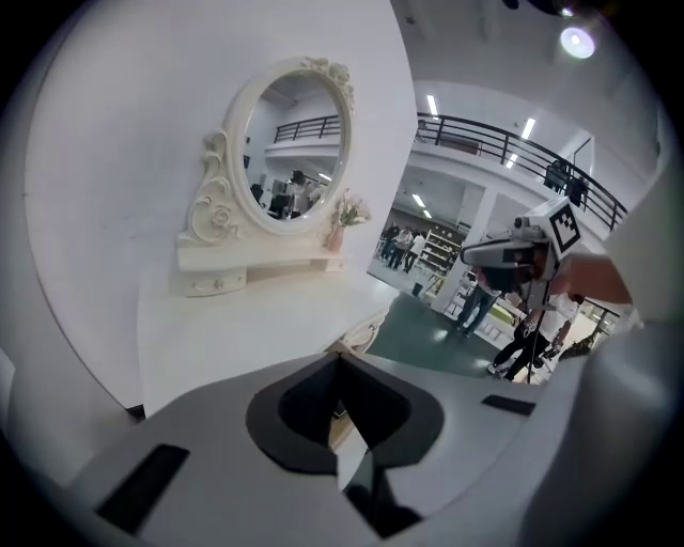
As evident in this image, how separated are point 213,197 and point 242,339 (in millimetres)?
383

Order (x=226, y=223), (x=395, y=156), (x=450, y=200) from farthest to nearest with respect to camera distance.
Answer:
1. (x=450, y=200)
2. (x=395, y=156)
3. (x=226, y=223)

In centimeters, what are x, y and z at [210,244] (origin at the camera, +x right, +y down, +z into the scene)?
(-38.4, -9.1, 40.0)

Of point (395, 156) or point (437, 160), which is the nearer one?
point (395, 156)

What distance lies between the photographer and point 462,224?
344.7 centimetres

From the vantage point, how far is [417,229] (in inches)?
162.80

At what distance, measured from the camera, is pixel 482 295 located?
198.3 cm

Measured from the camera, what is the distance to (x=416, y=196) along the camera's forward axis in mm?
4018

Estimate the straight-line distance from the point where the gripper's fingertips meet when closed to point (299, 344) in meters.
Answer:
0.289

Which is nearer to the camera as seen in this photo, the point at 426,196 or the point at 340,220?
the point at 340,220

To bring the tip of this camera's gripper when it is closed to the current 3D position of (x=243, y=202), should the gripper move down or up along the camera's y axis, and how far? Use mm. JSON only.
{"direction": "up", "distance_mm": 272}

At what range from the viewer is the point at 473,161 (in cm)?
200.7

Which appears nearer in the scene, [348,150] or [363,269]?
[348,150]

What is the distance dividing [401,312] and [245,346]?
2.439 meters

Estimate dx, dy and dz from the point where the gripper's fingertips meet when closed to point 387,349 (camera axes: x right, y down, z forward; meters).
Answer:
(0.486, 0.727, 1.439)

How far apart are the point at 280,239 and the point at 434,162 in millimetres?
3492

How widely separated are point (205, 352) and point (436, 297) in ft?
11.005

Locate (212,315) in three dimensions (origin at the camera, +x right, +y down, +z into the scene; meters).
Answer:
(-0.303, 0.098, 0.321)

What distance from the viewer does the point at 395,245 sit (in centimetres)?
442.7

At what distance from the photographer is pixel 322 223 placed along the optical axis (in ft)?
2.461

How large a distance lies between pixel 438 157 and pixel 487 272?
3.588 m

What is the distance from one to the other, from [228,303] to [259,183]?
386mm

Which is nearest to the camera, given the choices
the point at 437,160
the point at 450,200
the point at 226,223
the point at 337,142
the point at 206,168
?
the point at 206,168

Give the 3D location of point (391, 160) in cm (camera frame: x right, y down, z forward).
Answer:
(37.5, -82.5, 99.6)

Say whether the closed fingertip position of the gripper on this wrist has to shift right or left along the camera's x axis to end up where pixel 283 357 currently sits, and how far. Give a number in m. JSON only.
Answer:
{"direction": "left", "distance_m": 0.126}

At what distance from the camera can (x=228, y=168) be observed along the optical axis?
34.0 cm

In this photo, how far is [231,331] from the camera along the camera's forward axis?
0.309 m
